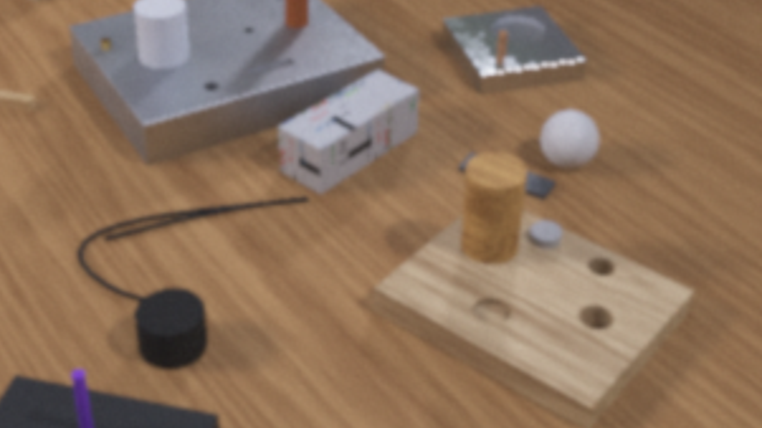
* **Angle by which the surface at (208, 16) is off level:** 0 deg
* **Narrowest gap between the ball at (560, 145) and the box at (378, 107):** 10 cm
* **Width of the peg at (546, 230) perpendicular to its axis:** 2 cm
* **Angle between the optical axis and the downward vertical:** 52 deg
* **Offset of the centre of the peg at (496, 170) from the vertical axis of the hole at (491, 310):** 6 cm
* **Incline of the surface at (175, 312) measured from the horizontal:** 0 deg
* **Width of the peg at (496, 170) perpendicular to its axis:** 4 cm
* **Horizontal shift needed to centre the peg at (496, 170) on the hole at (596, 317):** 9 cm
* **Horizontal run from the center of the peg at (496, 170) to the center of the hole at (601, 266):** 7 cm
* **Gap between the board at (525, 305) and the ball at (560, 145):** 7 cm
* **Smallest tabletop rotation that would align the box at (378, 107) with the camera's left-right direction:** 49 deg
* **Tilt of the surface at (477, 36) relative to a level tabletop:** 0 deg
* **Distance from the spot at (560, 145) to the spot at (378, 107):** 14 cm
